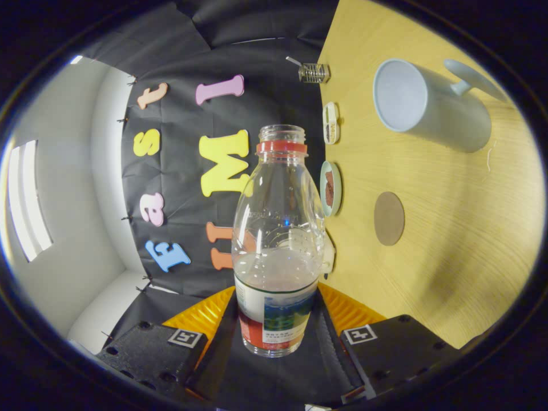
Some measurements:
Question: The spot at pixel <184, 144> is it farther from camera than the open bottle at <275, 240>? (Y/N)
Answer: Y.

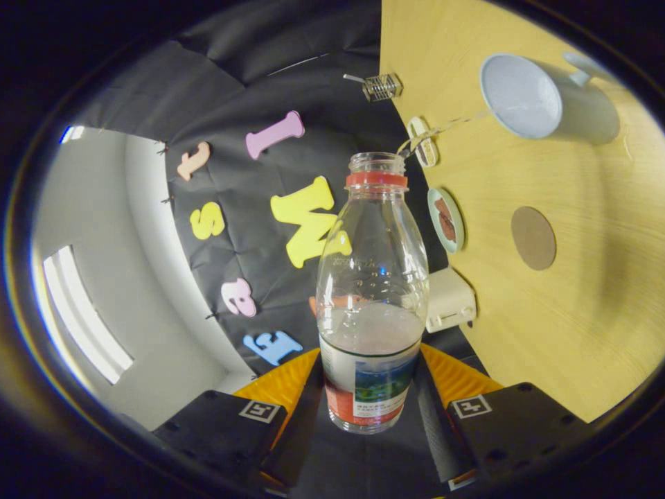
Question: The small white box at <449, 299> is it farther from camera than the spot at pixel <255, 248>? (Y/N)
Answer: N.

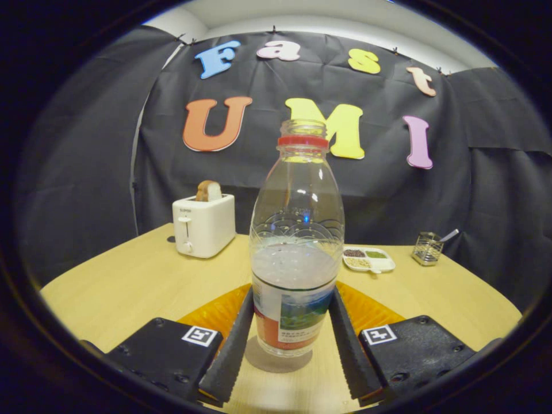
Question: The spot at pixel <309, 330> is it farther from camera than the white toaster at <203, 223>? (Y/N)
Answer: N.

